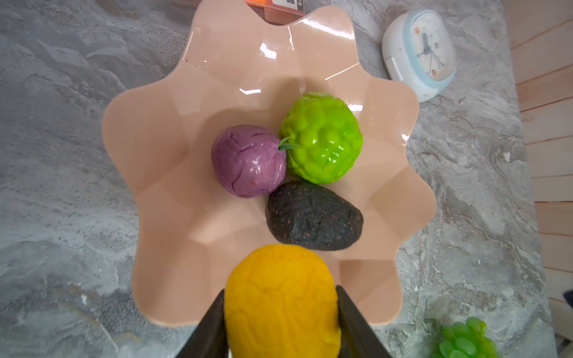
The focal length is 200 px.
How far would I have to move to get from the small yellow fruit at (281, 299) to the purple round fruit at (247, 158) in a straight line?
A) 149 mm B) 88 mm
B) 88 mm
Teleop here, how wide is the purple round fruit at (247, 158) so I can set the jaws?
A) 54 mm B) 103 mm C) 198 mm D) 28 mm
A) 54 mm
Estimate depth: the dark bumpy avocado.
A) 231 mm B) 69 mm C) 154 mm D) 103 mm
C) 154 mm
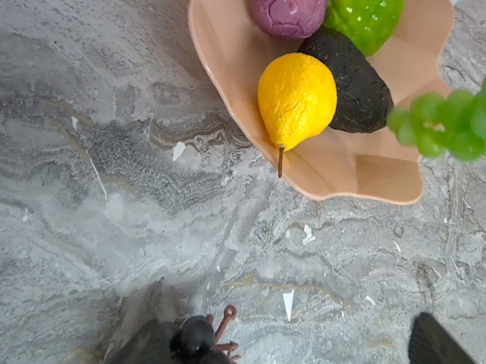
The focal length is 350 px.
How far would I have to move to get from the small yellow fruit at (296, 91) to the dark bumpy avocado at (362, 91) in a straight line?
A) 18 mm B) 70 mm C) 36 mm D) 9 mm
B) 70 mm
Teleop here, how wide is the small yellow fruit so I can set the jaws?
A) 12 mm B) 50 mm C) 19 mm D) 31 mm
B) 50 mm
Estimate depth: the dark bumpy avocado.
A) 401 mm B) 259 mm
B) 259 mm
